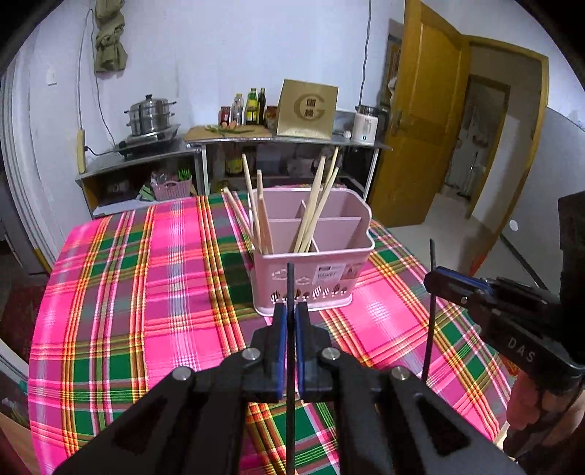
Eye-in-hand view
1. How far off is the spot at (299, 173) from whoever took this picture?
1.490 metres
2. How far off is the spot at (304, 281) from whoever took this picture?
0.270 metres
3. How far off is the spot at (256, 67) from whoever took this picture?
1.064 metres
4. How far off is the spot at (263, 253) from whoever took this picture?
0.239 metres
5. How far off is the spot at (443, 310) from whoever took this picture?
0.318 metres
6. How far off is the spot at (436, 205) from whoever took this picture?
2.425 metres
